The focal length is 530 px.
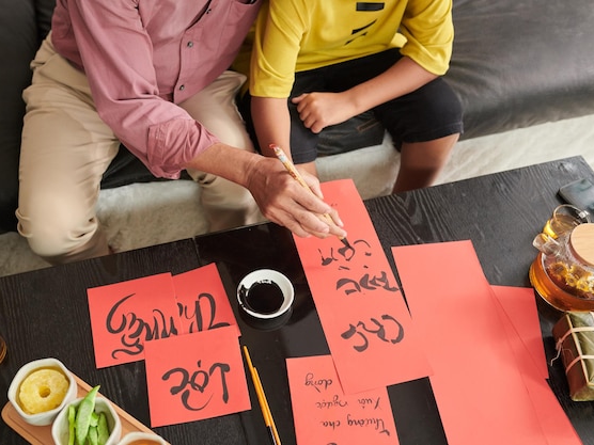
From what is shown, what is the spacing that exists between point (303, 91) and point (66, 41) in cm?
61

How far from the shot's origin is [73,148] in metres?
1.28

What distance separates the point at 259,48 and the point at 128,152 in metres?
0.47

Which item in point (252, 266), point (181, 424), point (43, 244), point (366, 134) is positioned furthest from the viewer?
point (366, 134)

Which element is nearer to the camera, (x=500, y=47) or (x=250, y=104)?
(x=250, y=104)

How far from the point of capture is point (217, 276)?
97cm

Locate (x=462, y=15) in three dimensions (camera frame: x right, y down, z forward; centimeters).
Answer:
(53, -66, 171)

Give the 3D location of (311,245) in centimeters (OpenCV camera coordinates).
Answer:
(3, 5, 103)

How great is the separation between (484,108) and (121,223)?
3.79 ft

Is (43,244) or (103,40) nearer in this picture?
(103,40)

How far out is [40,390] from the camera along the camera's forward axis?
0.77 metres

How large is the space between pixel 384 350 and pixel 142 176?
912 mm

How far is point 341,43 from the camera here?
54.1 inches

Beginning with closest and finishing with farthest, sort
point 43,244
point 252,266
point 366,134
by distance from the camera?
point 252,266, point 43,244, point 366,134

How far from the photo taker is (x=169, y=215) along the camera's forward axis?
5.49ft

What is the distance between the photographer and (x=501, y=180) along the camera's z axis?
1149 millimetres

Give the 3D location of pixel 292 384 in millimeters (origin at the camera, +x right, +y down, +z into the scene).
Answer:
(-8, 262, 857)

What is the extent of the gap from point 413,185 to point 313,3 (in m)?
0.66

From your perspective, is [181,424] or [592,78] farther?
[592,78]

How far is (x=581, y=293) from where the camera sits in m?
0.93

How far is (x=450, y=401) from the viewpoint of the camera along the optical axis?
2.84ft

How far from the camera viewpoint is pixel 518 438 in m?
0.85

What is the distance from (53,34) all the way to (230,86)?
46 centimetres
